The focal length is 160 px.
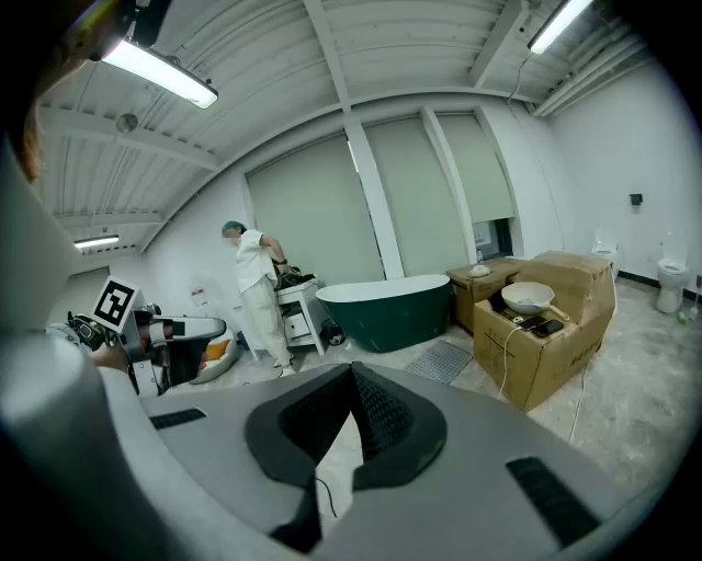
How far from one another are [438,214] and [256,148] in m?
2.60

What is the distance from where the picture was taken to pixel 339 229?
6.650 feet

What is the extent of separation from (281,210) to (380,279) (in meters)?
1.62

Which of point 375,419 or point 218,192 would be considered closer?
point 375,419

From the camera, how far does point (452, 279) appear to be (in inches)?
54.86

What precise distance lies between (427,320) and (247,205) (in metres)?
2.66

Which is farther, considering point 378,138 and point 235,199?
point 235,199

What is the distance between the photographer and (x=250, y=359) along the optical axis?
1.90m

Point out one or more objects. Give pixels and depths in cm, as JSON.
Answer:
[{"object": "mat", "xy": [441, 361], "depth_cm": 111.8}]

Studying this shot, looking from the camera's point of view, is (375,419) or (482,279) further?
(482,279)

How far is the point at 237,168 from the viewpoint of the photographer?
72.64 inches

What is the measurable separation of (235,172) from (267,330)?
229.7cm

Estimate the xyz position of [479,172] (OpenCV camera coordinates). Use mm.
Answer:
(1596, -1367, 1540)

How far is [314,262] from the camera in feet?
7.04

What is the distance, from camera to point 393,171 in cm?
174.5

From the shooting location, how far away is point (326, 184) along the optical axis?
192.3 centimetres

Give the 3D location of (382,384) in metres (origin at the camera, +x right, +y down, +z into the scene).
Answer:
(0.016, 0.053, 0.078)

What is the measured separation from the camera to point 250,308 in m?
1.31
